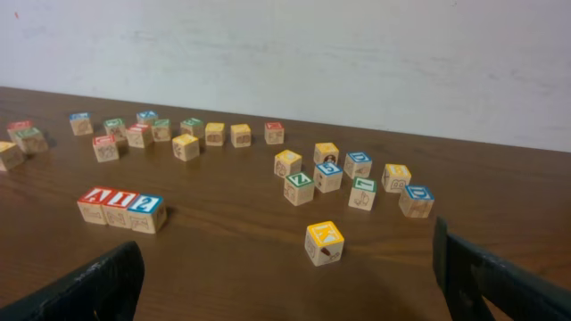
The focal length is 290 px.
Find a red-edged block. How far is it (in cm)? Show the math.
Position in the image: (90, 201)
Edges: (90, 221), (98, 186)
Size in the image = √((98 − 90)² + (221 − 186)²) = 36 px
Physical size ≈ 4.1 cm
Depth = focal length × physical size ÷ size in the image = 290 × 4.1 ÷ 36 = 33.0 cm
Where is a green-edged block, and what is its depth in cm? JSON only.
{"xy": [363, 184], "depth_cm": 38.1}
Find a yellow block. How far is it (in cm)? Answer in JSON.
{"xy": [326, 234], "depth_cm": 29.8}
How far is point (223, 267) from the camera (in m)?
0.294
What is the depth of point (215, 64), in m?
0.597
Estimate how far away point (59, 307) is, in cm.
6.1
